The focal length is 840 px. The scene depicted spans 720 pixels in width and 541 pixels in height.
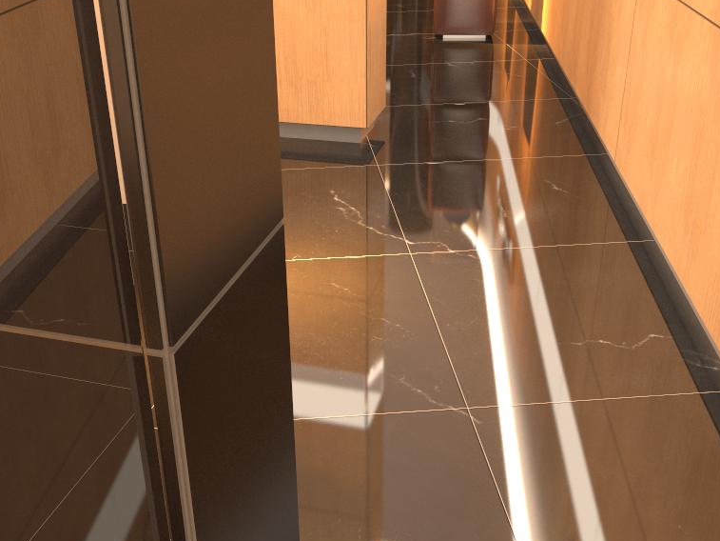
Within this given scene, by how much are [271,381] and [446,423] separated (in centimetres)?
111

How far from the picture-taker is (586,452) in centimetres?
227

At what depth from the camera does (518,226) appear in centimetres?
354

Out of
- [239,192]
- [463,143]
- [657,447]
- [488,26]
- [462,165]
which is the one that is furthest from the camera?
[488,26]

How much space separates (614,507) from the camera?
6.85ft

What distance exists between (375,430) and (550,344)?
0.72 meters

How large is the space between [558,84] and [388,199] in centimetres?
223

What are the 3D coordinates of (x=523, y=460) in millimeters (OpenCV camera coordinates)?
(427, 496, 2238)

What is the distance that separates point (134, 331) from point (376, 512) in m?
1.27

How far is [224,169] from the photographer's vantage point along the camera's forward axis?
1.08m

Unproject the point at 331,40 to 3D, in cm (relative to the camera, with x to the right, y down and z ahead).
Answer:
(-14, -116, 423)

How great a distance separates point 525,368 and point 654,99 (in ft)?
4.28

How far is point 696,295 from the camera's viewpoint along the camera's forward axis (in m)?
2.72

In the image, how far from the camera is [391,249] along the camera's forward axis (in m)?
3.36

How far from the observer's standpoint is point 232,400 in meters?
1.21

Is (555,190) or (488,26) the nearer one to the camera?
(555,190)

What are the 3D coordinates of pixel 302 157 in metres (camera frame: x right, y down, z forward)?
(-0.29, -0.58, 4.31)

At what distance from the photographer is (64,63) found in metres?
0.73

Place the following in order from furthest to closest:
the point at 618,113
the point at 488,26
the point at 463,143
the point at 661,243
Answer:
the point at 488,26 > the point at 463,143 > the point at 618,113 > the point at 661,243

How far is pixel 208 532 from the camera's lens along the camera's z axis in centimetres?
118

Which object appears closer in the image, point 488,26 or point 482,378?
point 482,378

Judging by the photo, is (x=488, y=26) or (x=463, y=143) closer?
(x=463, y=143)

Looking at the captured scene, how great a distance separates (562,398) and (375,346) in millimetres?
605
